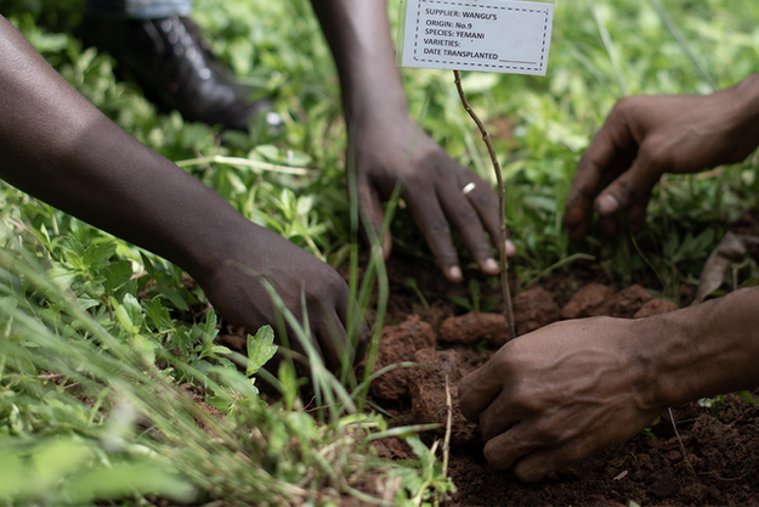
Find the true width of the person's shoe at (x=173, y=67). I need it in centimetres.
9.7
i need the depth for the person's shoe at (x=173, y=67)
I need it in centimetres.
102.5
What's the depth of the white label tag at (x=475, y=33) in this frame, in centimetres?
60.1
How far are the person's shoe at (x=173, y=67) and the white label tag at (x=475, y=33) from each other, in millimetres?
541
